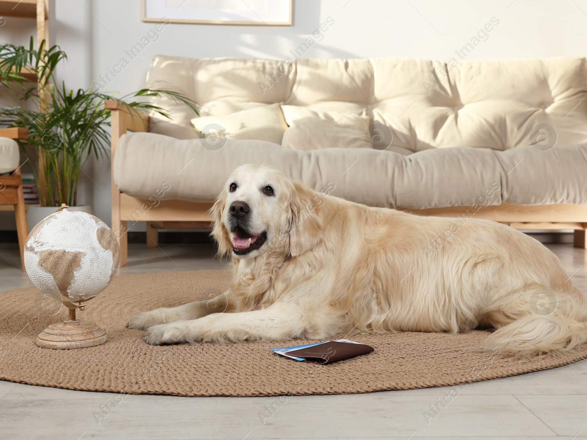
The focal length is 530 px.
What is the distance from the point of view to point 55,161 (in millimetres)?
3622

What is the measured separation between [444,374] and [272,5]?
3.79m

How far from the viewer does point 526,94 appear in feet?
13.3

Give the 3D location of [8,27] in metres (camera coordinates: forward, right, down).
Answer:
(4.23, -2.26, -1.53)

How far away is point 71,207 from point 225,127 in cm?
116

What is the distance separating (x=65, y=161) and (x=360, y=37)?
2556 mm

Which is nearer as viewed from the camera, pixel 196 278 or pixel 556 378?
pixel 556 378

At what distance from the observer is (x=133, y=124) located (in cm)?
335

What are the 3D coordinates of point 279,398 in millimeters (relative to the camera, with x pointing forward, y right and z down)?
(1150, -31, 387)

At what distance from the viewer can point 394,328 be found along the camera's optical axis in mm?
1747

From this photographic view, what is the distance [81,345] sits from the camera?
148 centimetres

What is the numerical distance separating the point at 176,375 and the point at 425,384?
58cm

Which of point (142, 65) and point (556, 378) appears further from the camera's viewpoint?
point (142, 65)

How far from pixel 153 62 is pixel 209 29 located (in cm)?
65

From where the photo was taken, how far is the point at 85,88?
4.29m

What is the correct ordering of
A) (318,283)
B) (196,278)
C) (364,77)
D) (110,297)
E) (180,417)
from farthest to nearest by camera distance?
(364,77), (196,278), (110,297), (318,283), (180,417)

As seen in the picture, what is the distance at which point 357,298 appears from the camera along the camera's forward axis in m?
1.72

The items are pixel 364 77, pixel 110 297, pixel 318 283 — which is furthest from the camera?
pixel 364 77

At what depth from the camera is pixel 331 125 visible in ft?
11.8

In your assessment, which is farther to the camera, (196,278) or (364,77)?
(364,77)

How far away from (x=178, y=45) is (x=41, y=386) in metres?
3.67

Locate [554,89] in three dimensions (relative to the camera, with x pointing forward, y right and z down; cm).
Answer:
(406, 200, -100)

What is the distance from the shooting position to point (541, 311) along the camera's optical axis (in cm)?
160
